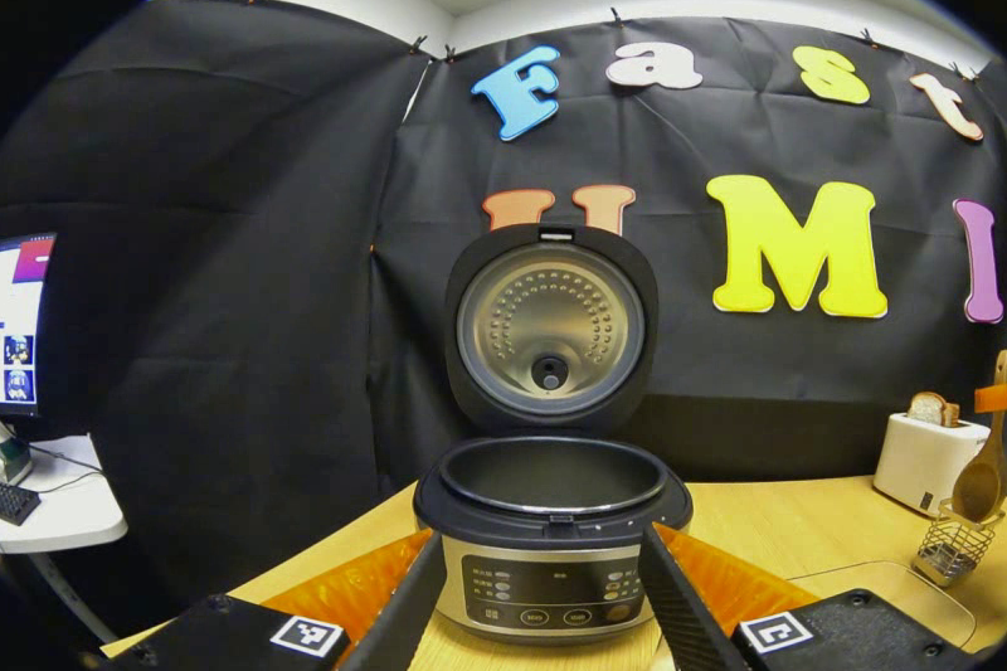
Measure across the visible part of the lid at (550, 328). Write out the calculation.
Actual span: about 19.6 cm
Edges: (454, 327), (655, 331)
Span in the image = sqrt((655 - 454)^2 + (331 - 327)^2) = 201 px
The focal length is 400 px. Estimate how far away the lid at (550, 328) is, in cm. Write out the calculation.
Distance from the camera = focal length * actual span / span in the image = 400 * 19.6 / 201 = 39.0 cm
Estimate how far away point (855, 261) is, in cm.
51.3
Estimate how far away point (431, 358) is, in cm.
78.3
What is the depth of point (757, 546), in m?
0.39
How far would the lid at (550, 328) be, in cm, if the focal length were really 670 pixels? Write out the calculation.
Distance from the camera = focal length * actual span / span in the image = 670 * 19.6 / 201 = 65.3 cm
